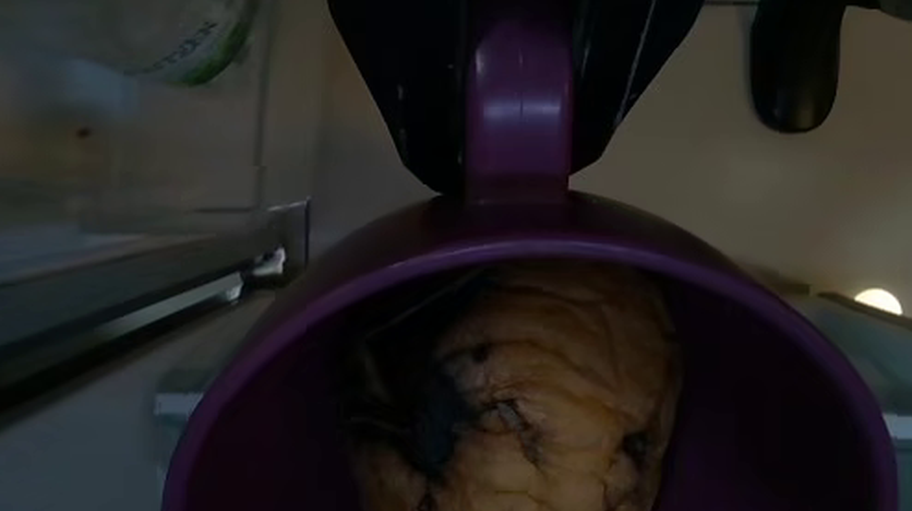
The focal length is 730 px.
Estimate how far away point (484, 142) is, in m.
0.080
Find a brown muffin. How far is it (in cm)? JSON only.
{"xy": [512, 410], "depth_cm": 10.4}
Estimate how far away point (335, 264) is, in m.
0.084
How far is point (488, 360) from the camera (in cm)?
10.5
